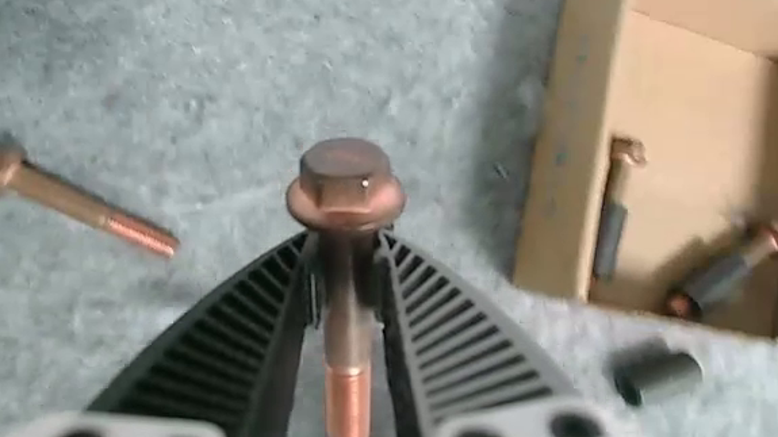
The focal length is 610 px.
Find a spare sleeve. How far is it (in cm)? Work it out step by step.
Pixel: (656, 375)
Edges: (617, 389), (698, 364)
Size in pixels = sqrt((698 - 617)**2 + (389 - 364)**2) = 85 px
True size ~ 3.7 cm
Distance = focal length * true size / size in pixels = 610 * 3.7 / 85 = 26.6 cm
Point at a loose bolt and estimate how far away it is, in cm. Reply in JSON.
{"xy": [71, 209], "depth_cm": 22.7}
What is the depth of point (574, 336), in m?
0.275
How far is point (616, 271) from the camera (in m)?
0.282
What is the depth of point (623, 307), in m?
0.281
